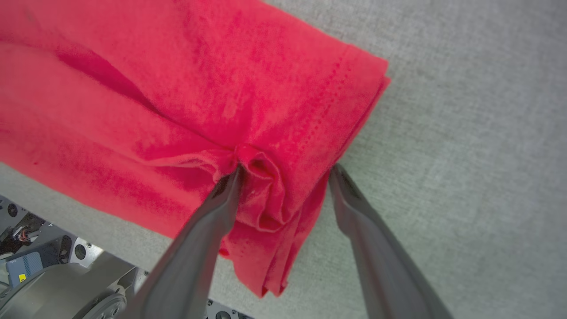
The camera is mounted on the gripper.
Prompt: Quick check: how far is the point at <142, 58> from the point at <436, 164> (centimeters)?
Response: Approx. 14.8 centimeters.

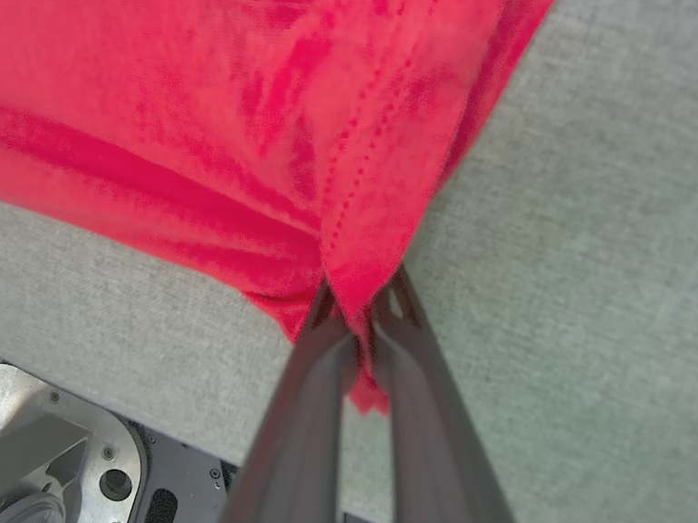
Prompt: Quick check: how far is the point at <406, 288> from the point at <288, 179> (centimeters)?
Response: Approx. 3.4 centimeters.

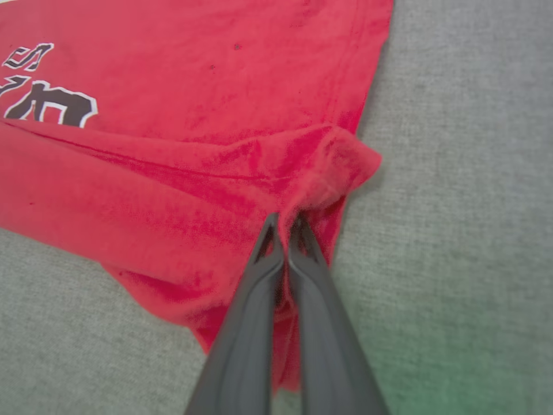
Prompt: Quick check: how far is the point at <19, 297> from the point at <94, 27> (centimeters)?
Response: Approx. 18.0 centimeters.

